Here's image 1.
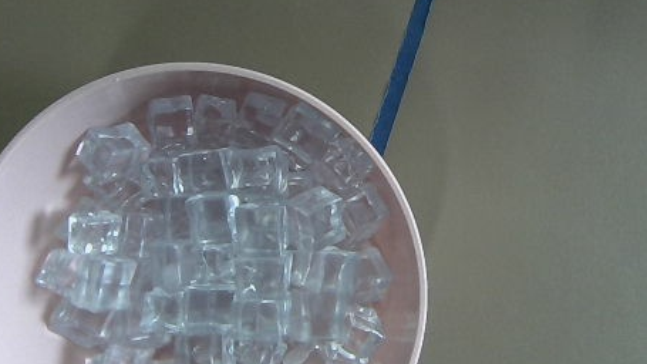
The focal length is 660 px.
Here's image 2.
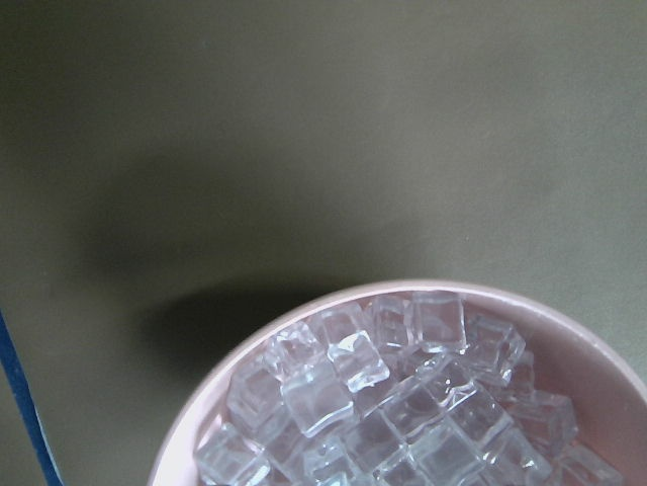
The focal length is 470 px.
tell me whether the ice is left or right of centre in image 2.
right

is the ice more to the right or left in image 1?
left

